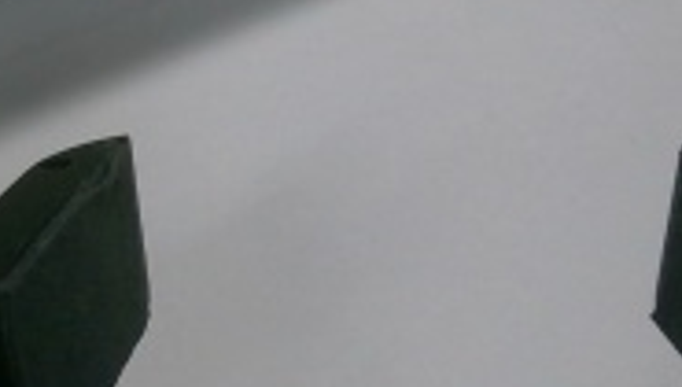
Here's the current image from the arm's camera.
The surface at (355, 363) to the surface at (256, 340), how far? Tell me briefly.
My estimate is 1.0 in.
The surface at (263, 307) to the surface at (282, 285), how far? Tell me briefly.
My estimate is 0.3 in.
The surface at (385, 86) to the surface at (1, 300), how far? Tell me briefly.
My estimate is 7.4 in.
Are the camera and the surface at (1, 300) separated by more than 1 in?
yes
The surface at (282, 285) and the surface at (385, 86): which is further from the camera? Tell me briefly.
The surface at (385, 86), it's more distant.
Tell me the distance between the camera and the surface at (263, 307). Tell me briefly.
Looks like 8.0 in.
